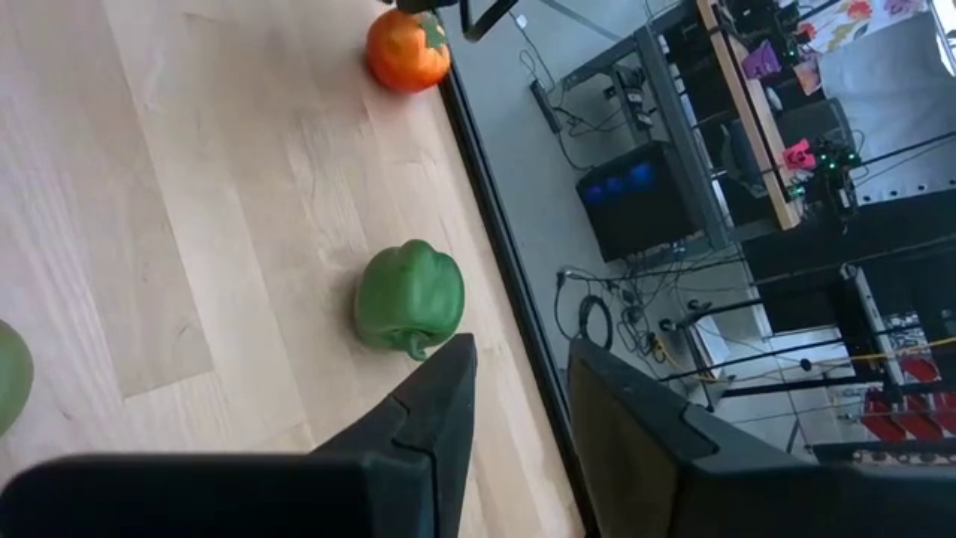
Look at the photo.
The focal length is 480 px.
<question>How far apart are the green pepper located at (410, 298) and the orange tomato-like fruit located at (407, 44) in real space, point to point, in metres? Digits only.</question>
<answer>0.245</answer>
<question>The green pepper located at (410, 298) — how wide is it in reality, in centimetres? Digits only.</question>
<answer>7.9</answer>
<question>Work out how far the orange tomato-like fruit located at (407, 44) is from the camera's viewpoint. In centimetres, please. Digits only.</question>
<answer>43.5</answer>
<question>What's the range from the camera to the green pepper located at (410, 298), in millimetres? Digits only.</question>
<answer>338</answer>
